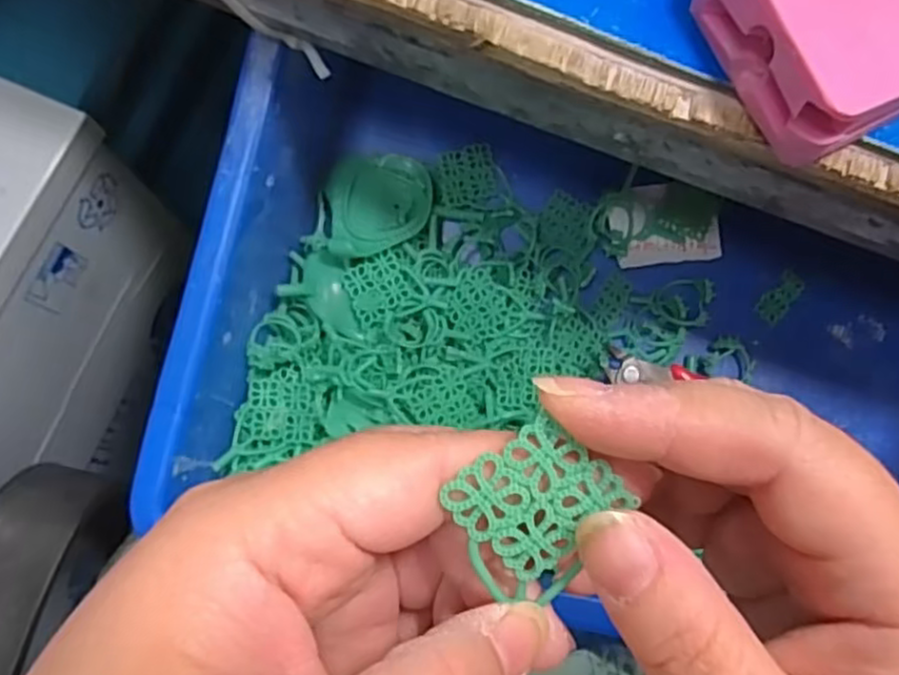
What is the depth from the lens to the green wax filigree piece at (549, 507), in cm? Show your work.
Opposite edges: (479, 579), (608, 462)
Physical size parallel to the image plane ≈ 3.1 cm
Size in pixels = sqrt((608 - 479)^2 + (579 - 462)^2) = 174 px
Focal length ≈ 720 px
Depth = focal length * physical size / size in pixels = 720 * 3.1 / 174 = 12.8 cm
